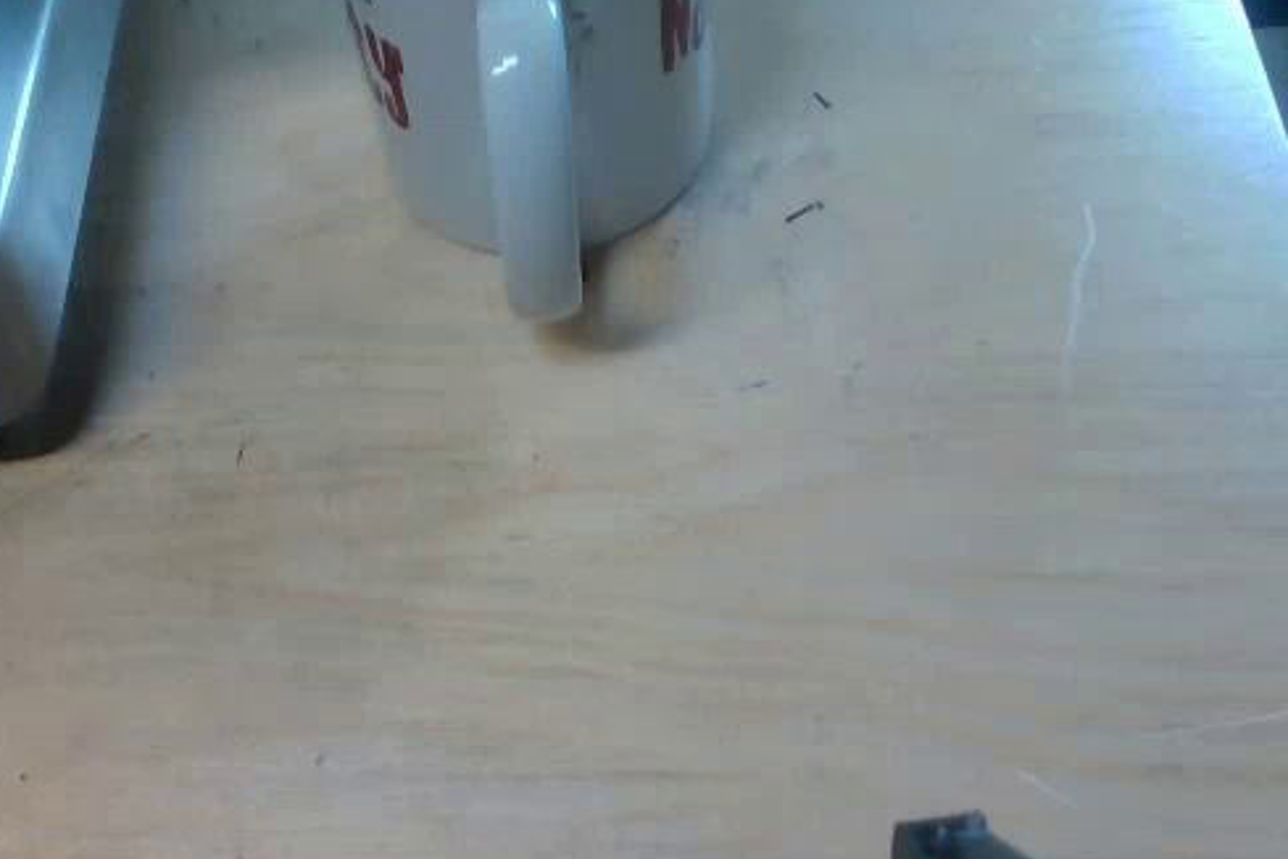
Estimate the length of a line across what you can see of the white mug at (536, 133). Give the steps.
Physical span ≈ 7.6 cm
Edges: (385, 133), (709, 133)
Span in the image = 709 - 385 = 324 px
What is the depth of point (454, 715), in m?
0.319
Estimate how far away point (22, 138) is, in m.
0.353
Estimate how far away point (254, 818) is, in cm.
31.3
